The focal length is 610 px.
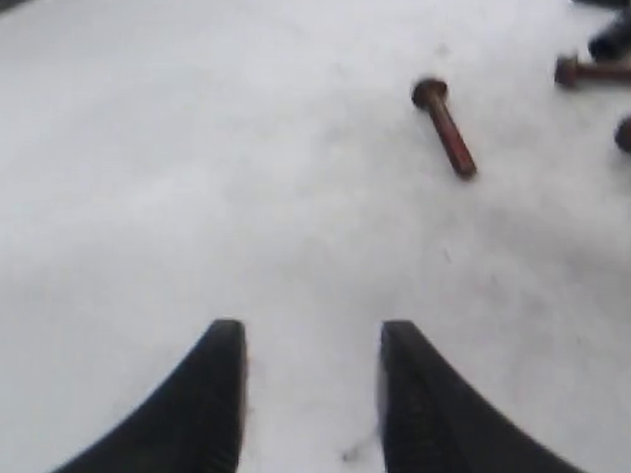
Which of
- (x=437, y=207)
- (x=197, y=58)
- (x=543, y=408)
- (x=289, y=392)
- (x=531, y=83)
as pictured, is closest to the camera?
(x=543, y=408)

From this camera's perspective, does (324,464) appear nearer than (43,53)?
Yes

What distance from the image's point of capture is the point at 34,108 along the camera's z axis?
346mm

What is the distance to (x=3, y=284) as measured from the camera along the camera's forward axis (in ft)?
0.890

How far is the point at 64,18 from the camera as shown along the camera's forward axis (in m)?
0.402

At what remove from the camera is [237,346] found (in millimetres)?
106

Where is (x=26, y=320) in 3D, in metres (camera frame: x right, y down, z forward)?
(-0.118, 0.034, 0.256)

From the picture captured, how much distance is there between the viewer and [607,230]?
0.708ft

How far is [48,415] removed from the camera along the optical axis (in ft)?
0.746

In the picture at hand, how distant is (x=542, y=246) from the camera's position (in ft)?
0.715

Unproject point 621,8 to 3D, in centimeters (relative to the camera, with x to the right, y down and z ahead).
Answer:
(13.9, -10.4, 27.7)

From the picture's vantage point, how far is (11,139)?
0.333m

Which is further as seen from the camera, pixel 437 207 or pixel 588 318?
pixel 437 207

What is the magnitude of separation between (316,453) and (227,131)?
0.523 feet

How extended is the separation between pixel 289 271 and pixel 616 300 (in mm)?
113

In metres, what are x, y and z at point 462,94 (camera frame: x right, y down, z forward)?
(0.065, -0.063, 0.271)

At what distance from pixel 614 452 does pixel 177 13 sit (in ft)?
1.063

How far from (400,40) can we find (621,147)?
12.0 cm

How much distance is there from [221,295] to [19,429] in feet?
0.278

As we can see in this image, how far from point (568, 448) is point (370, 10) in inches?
9.27

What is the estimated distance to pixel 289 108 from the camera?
29.4 centimetres

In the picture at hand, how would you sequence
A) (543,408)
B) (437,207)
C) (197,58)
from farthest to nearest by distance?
(197,58), (437,207), (543,408)

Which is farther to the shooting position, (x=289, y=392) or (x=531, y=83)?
(x=531, y=83)
